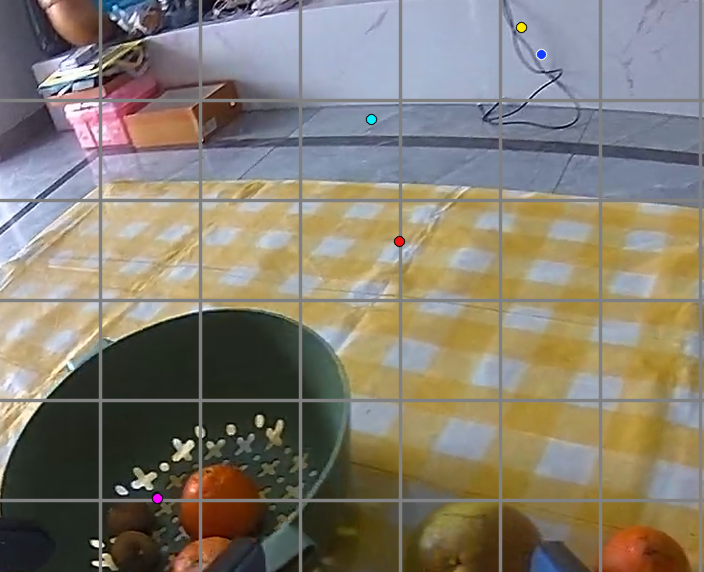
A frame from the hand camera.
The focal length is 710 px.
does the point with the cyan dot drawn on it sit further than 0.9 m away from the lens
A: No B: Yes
B: Yes
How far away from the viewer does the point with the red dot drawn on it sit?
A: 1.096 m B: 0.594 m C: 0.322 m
B: 0.594 m
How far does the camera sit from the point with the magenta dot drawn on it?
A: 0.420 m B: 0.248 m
A: 0.420 m
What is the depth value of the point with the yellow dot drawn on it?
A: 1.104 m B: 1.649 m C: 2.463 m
B: 1.649 m
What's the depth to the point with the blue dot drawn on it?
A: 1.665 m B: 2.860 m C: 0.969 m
A: 1.665 m
